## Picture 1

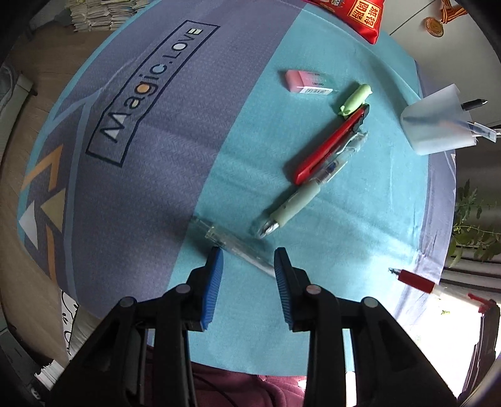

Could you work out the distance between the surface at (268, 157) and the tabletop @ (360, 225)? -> 99 mm.
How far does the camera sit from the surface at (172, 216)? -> 118 mm.
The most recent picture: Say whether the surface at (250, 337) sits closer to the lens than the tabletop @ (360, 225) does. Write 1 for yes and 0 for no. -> 1
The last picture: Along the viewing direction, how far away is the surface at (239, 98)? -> 130 mm.
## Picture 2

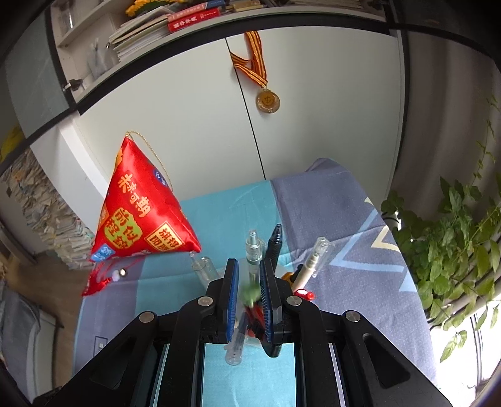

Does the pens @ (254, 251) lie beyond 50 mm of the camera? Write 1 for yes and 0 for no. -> 1
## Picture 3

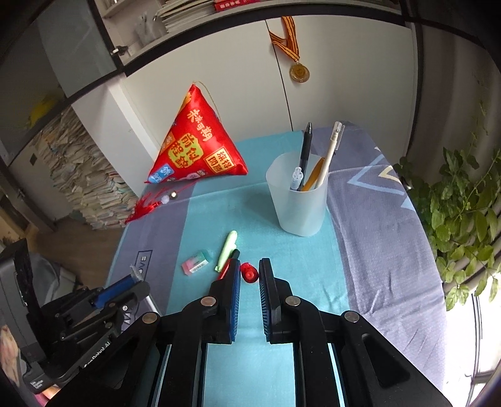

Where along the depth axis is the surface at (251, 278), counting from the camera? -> 118 mm.
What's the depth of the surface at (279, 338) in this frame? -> 67 mm.
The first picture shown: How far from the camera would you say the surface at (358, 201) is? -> 148 mm.
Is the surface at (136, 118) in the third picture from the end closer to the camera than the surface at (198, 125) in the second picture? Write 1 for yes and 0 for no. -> 1
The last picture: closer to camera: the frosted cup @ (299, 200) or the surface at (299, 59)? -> The frosted cup @ (299, 200).
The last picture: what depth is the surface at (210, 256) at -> 285 mm.
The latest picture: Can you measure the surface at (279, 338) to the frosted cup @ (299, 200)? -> 160 mm.
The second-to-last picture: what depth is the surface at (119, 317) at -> 235 mm.
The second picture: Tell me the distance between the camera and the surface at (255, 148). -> 541 mm.
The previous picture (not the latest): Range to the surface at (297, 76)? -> 392 mm.
